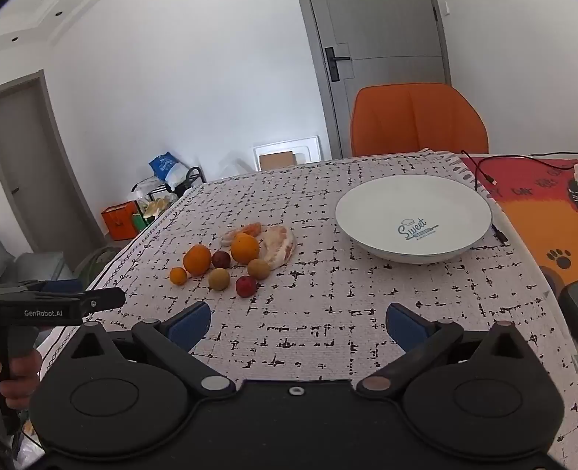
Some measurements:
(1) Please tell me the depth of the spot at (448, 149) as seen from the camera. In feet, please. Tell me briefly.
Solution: Its depth is about 2.5 feet.
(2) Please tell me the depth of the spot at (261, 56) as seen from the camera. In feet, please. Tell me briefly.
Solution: Its depth is about 5.0 feet.
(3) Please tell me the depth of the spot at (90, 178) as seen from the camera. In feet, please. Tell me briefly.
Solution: Its depth is about 7.3 feet.
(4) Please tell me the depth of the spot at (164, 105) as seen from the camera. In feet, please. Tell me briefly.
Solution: Its depth is about 5.9 feet.
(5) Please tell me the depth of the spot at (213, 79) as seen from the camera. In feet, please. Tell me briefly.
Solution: Its depth is about 5.4 feet.
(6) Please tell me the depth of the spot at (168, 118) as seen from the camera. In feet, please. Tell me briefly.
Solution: Its depth is about 6.0 feet.
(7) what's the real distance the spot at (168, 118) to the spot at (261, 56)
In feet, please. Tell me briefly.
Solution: roughly 2.8 feet
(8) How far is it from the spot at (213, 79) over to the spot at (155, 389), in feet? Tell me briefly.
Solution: Best guess: 6.6 feet.
